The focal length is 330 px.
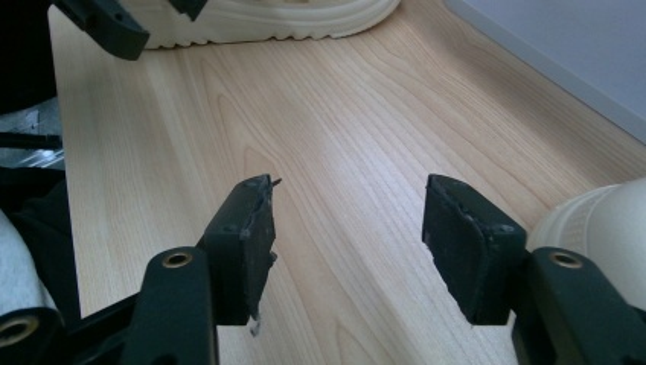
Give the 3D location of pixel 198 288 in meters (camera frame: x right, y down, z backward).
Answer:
(-0.023, 0.020, -0.063)

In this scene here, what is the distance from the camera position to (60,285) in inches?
8.17

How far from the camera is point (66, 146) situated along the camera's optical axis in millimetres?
256

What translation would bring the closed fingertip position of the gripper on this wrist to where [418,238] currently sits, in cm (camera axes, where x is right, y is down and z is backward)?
(4.3, 2.4, -6.7)

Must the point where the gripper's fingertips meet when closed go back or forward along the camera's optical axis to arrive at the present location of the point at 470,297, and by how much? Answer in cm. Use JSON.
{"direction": "back", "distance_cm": 3.6}

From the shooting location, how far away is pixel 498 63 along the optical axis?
0.227 metres

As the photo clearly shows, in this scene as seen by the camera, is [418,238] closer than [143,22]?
Yes

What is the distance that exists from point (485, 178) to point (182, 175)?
192 millimetres

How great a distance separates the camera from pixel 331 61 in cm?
25.3

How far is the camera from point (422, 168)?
0.199 meters

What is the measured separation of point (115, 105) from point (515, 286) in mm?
302

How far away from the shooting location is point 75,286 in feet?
0.670

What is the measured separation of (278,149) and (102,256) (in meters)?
0.128

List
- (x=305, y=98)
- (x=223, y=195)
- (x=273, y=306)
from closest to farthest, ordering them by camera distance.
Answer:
1. (x=273, y=306)
2. (x=223, y=195)
3. (x=305, y=98)

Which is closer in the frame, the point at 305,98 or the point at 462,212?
the point at 462,212

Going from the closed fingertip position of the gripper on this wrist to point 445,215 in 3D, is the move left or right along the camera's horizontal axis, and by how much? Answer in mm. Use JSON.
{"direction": "right", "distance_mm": 24}

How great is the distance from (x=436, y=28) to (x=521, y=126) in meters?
0.105

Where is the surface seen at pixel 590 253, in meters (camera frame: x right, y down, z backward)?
(0.096, 0.026, -0.118)

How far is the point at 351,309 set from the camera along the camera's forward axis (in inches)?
6.58

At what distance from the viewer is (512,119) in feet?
0.671

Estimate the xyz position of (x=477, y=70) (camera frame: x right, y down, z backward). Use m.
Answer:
(0.107, -0.077, -0.227)

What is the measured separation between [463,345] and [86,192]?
25.4 centimetres

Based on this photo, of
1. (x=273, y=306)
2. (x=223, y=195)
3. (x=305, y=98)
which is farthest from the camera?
(x=305, y=98)

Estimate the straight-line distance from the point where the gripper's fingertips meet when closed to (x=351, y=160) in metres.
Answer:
0.099

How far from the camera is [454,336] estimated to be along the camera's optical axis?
0.506 ft

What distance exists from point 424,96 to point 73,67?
312 millimetres
